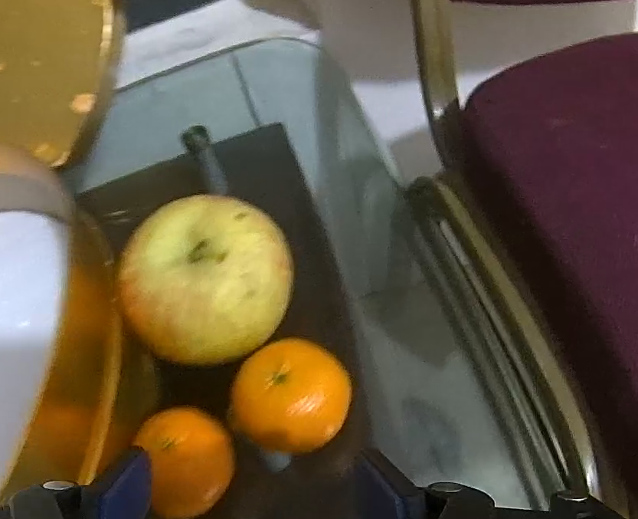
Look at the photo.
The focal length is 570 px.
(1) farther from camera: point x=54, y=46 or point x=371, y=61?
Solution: Point x=371, y=61 is the farther one.
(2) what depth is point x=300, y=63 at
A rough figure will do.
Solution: Estimated at 0.48 meters.
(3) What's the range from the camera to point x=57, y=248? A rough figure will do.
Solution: Depth: 0.32 meters.
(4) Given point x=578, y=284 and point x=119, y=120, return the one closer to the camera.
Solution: Point x=578, y=284, I think.
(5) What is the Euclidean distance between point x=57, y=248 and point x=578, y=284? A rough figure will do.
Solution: Just about 0.30 meters.
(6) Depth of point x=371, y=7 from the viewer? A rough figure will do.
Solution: That's 0.43 meters.
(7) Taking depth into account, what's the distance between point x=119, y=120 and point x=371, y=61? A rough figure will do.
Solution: 0.23 meters
